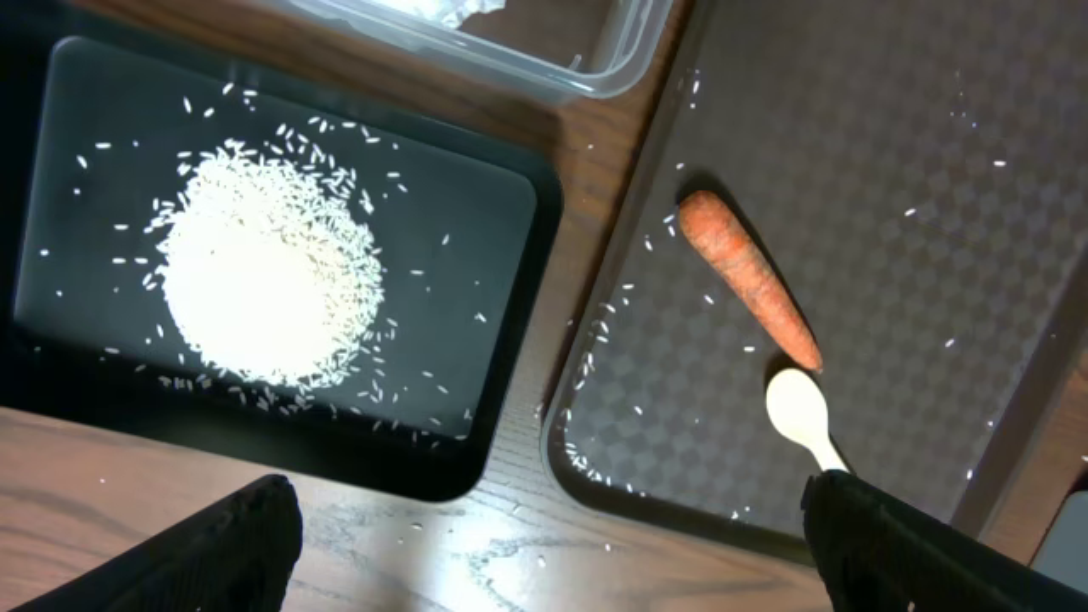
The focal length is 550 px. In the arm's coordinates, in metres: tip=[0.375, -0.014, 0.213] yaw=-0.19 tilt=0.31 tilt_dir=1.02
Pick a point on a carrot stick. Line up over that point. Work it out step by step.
Carrot stick: at (719, 238)
Spot straight below the gripper: (503, 303)
Error right in the image ≈ 0.113 m
Error up in the image ≈ 0.037 m
Image right, in the arm's axes = (cos(yaw), sin(yaw)) = (cos(-0.19), sin(-0.19)) = (0.982, -0.189)
Image up, in the arm's axes = (-sin(yaw), cos(yaw)) = (0.189, 0.982)
Move = error right × image right + error up × image up = 0.113 × (0.982, -0.189) + 0.037 × (0.189, 0.982) = (0.118, 0.015) m
New position = tip + move = (0.375, -0.014) + (0.118, 0.015) = (0.493, 0.001) m
Length of the move = √(0.118² + 0.015²) = 0.119 m
Lined up already (within 0.02 m)? 0.119 ≥ 0.02, so no
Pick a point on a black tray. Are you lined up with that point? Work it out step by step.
Black tray: at (99, 84)
Spot straight below the gripper: (503, 303)
Error right in the image ≈ -0.200 m
Error up in the image ≈ 0.112 m
Image right, in the arm's axes = (cos(yaw), sin(yaw)) = (cos(-0.19), sin(-0.19)) = (0.982, -0.189)
Image up, in the arm's axes = (-sin(yaw), cos(yaw)) = (0.189, 0.982)
Move = error right × image right + error up × image up = -0.200 × (0.982, -0.189) + 0.112 × (0.189, 0.982) = (-0.175, 0.148) m
New position = tip + move = (0.375, -0.014) + (-0.175, 0.148) = (0.200, 0.134) m
Length of the move = √((-0.175)² + 0.148²) = 0.229 m
Lined up (within 0.02 m)? 0.229 ≥ 0.02, so no
